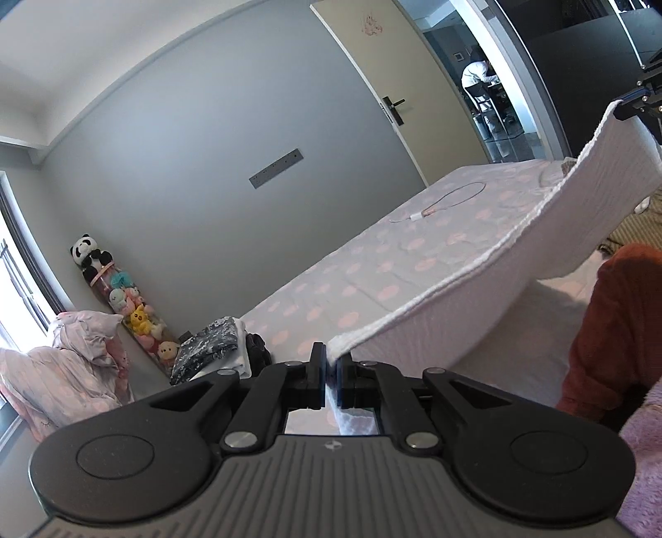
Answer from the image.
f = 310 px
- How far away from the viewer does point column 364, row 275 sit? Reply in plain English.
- Approximately 1.15 metres.
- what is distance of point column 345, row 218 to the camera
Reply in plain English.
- Roughly 2.41 metres from the viewpoint.
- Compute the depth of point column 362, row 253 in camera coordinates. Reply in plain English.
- Maybe 1.36 metres.
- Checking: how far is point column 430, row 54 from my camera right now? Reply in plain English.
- Maybe 2.19 metres.
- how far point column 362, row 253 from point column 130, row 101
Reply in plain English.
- Somewhere around 2.28 metres.
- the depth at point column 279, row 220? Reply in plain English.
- I'd estimate 2.32 metres.
